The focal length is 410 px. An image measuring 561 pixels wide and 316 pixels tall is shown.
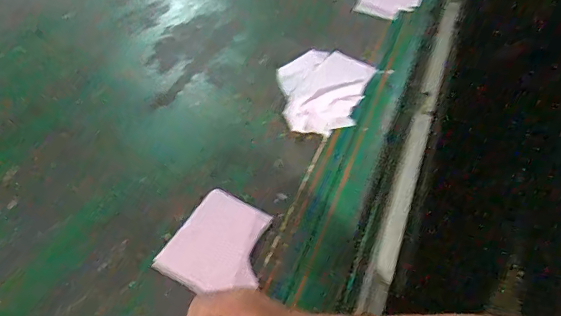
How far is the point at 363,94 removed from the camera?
88.3 cm

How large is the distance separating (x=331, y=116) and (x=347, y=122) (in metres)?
0.035

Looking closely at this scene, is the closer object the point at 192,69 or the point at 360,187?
the point at 360,187

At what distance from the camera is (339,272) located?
67.6 centimetres

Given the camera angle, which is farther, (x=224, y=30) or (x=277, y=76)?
(x=224, y=30)

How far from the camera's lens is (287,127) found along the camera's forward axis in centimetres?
80.3

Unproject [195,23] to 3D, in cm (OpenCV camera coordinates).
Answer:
(-20.2, -32.0, 97.5)

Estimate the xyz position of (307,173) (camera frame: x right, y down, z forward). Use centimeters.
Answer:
(5.0, 2.7, 74.0)

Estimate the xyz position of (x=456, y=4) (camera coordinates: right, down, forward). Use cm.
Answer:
(42.2, -36.6, 97.8)

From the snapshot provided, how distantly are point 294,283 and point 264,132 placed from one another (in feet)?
1.010

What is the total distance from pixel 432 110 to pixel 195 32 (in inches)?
22.55

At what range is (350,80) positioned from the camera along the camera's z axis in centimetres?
89.2

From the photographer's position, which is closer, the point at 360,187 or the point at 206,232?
the point at 206,232

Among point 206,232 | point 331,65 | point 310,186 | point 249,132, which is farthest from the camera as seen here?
point 331,65

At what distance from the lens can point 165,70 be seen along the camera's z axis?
90.0 centimetres

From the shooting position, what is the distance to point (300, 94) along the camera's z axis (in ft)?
2.846

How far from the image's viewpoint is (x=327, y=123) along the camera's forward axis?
814mm

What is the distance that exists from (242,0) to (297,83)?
2.186ft

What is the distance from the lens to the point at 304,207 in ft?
2.354

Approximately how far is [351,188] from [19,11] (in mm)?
783

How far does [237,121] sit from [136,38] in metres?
0.312

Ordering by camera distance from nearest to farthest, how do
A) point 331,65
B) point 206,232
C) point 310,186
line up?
point 206,232, point 310,186, point 331,65

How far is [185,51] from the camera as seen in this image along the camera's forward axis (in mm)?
961
